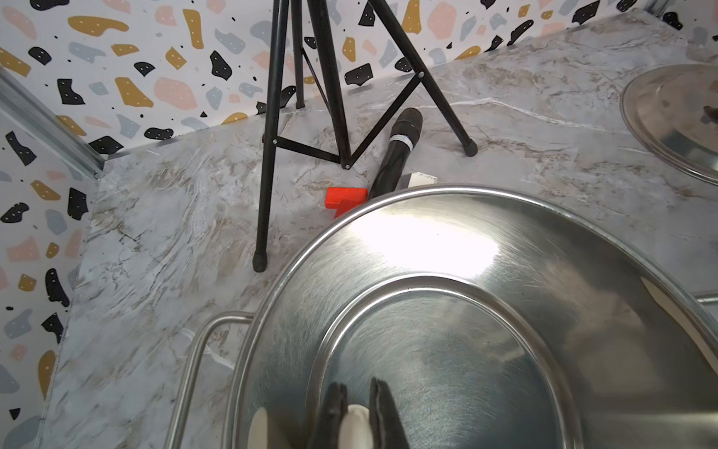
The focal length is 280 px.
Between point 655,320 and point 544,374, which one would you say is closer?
point 655,320

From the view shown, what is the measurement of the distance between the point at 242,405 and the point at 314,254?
0.300 feet

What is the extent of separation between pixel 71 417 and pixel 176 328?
12.8cm

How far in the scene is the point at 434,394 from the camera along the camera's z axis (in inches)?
10.95

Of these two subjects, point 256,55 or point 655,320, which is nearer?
point 655,320

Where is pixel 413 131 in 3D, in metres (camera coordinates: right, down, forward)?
(0.082, -0.128, 0.424)

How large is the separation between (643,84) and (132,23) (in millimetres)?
801

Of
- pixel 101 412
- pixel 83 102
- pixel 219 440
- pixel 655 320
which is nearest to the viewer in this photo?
pixel 655 320

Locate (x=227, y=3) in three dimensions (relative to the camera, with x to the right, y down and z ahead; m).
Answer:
(-0.193, -0.301, 0.424)

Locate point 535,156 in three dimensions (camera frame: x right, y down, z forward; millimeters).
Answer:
(268, -95, 426)

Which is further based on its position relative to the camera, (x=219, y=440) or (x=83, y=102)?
(x=83, y=102)

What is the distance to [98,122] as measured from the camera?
490 mm

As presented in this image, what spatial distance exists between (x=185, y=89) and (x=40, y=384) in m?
0.448

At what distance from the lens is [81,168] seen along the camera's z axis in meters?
0.505

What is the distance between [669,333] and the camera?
15.5cm

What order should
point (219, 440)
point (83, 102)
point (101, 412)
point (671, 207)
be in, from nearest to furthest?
1. point (219, 440)
2. point (101, 412)
3. point (671, 207)
4. point (83, 102)

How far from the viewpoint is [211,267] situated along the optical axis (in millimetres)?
378

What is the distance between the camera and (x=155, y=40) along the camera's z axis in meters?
0.431

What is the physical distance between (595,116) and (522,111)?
4.27 inches

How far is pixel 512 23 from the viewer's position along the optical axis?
1.885 feet

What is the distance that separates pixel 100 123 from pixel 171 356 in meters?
0.420

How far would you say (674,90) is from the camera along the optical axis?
45.4cm

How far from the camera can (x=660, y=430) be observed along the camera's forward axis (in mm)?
166
